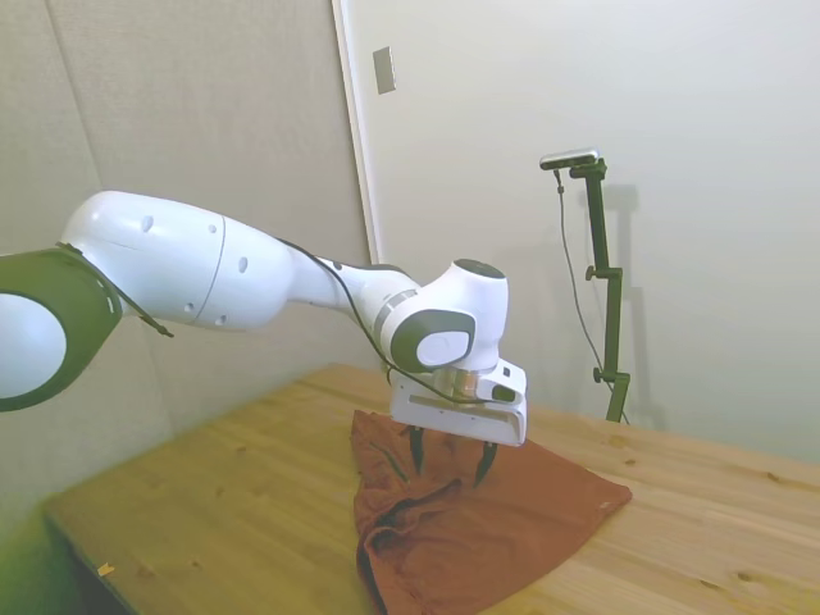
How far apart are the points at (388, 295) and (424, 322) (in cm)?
7.2
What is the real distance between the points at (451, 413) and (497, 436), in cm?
7.1
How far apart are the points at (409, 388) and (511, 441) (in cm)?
16.0
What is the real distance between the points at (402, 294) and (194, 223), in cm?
25.9
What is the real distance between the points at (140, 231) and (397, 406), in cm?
43.0
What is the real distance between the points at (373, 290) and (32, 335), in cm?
38.2
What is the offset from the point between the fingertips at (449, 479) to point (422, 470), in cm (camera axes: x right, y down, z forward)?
-4.2, -1.6, -0.8
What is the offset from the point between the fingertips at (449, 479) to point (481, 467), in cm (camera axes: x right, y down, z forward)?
4.4, -3.1, -3.6
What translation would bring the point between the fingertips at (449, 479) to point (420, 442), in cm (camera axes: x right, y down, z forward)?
-4.4, -6.4, -2.7
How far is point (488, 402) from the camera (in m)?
0.685
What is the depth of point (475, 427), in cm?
71.7
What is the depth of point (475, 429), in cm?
71.8
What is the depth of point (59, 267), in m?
0.361
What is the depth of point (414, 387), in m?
0.717
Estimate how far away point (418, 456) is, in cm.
76.8
